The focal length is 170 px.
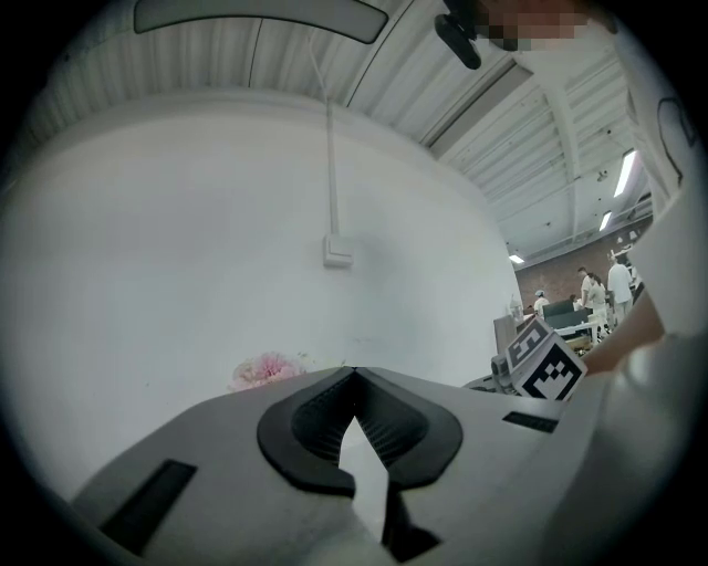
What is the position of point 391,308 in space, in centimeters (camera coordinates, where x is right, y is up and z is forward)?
(12.4, -8.9, 55.8)

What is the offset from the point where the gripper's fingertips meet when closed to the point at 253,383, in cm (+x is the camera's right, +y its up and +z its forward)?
(-14.8, -8.6, 8.1)

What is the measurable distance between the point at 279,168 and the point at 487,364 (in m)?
1.40

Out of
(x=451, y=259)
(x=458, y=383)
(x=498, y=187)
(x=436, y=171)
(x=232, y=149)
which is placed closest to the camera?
(x=232, y=149)

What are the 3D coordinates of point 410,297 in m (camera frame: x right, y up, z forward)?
(0.212, -0.056, 0.611)

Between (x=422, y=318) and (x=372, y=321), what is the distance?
225 millimetres

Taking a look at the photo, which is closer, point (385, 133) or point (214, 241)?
point (214, 241)

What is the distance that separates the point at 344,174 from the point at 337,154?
144 millimetres

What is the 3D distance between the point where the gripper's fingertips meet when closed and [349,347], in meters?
0.37

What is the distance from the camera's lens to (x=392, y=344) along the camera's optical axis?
0.52 m

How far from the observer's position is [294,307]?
42.8 centimetres

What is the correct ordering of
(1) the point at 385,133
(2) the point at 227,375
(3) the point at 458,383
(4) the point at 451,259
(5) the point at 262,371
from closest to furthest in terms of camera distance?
1. (5) the point at 262,371
2. (2) the point at 227,375
3. (3) the point at 458,383
4. (4) the point at 451,259
5. (1) the point at 385,133

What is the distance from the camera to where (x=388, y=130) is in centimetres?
101.9

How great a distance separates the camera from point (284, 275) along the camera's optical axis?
0.44 metres

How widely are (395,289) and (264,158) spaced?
0.70 metres

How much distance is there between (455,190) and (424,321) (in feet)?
4.04

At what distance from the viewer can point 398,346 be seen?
1.741 ft

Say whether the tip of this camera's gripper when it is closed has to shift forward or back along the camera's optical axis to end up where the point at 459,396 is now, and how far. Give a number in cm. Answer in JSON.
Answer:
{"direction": "back", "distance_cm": 5.2}

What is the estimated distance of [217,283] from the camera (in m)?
0.36

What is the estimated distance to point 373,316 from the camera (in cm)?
52.0

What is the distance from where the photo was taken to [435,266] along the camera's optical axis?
733 millimetres

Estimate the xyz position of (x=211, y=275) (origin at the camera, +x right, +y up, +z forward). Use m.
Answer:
(-0.369, 0.019, 0.355)

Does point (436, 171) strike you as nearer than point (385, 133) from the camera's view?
No

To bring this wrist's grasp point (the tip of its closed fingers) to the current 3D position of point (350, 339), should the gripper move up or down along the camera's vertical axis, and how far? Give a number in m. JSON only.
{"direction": "down", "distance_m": 0.111}

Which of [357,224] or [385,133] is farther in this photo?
[385,133]

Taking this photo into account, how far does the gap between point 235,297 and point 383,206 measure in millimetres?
652

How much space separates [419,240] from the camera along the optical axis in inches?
28.83
